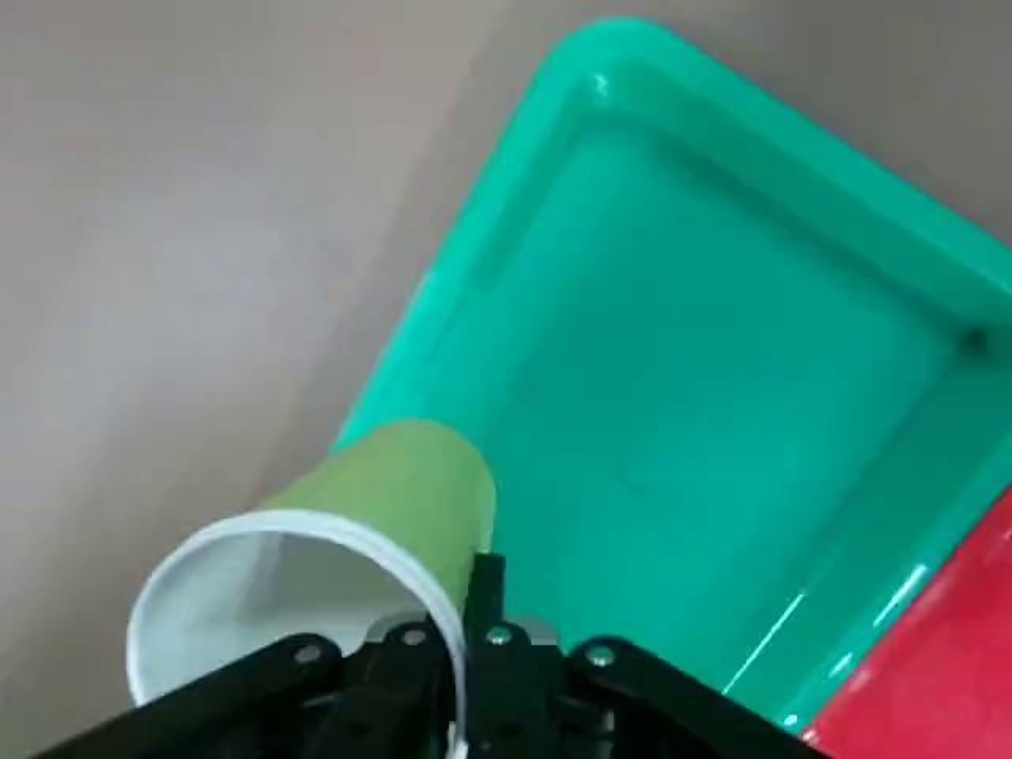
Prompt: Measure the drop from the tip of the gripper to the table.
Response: 0.149 metres

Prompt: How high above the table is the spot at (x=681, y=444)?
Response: 0.000 metres

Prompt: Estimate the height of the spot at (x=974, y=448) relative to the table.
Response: 0.030 metres

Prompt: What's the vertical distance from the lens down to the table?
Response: 0.290 metres

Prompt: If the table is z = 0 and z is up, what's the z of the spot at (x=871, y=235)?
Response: 0.024 metres

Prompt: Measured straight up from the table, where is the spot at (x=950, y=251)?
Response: 0.038 metres

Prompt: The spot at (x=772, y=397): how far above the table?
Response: 0.000 metres

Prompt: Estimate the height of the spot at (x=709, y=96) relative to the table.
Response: 0.038 metres

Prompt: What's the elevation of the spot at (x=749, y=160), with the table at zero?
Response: 0.023 metres

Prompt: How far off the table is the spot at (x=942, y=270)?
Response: 0.028 metres

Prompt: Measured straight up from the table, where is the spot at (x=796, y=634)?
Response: 0.016 metres

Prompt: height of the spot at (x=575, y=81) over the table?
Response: 0.027 metres

